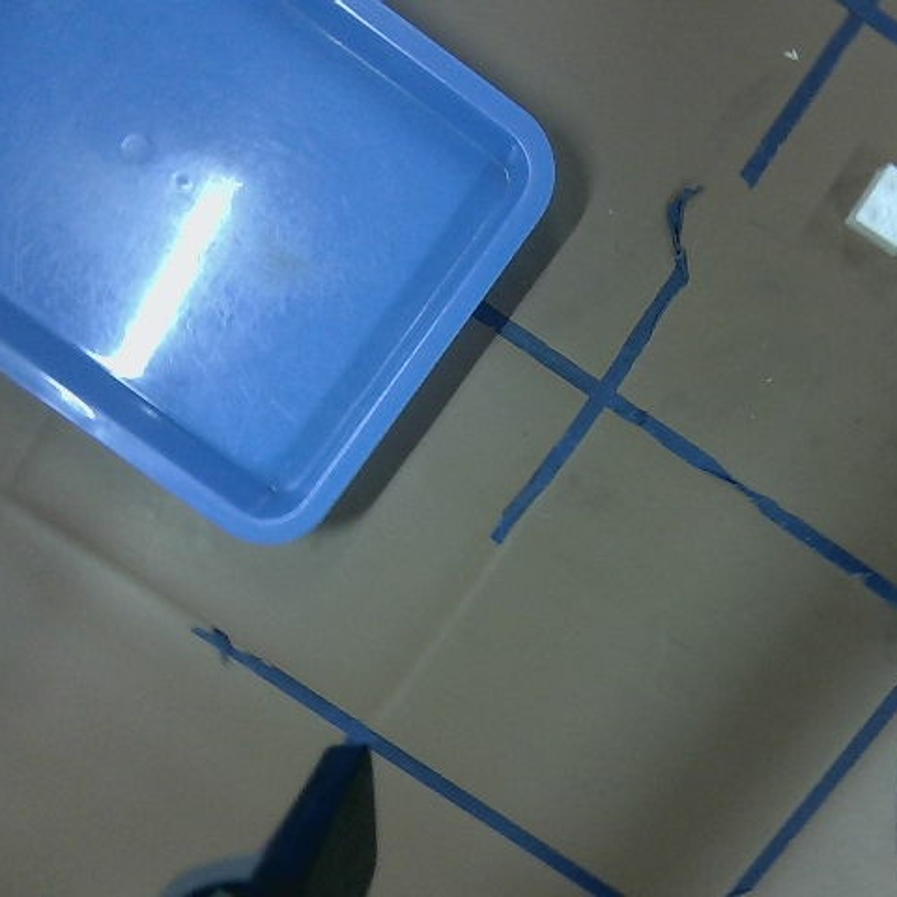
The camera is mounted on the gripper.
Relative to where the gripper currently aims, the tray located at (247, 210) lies 7.3 inches to the left and 6.2 inches up.
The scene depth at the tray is 18.2 inches.
